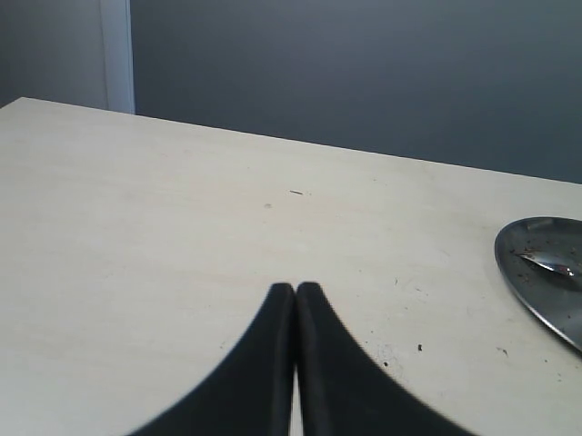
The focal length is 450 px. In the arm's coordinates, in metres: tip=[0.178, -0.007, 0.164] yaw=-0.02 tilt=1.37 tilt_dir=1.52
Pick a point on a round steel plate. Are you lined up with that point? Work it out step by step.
Round steel plate: at (533, 282)
Spot straight below the gripper: below the picture
Error right in the picture ≈ 0.287 m
Error up in the picture ≈ 0.267 m
Picture right, in the arm's axes = (cos(yaw), sin(yaw)) = (cos(-0.02), sin(-0.02)) = (1.000, -0.020)
Picture up, in the arm's axes = (-sin(yaw), cos(yaw)) = (0.020, 1.000)
Move = error right * picture right + error up * picture up = 0.287 * (1.000, -0.020) + 0.267 * (0.020, 1.000) = (0.292, 0.261) m
Goal = tip + move = (0.178, -0.007) + (0.292, 0.261) = (0.470, 0.254) m
Length of the move = sqrt(0.292^2 + 0.261^2) = 0.392 m
Lined up (within 0.02 m)? 0.392 >= 0.02, so no
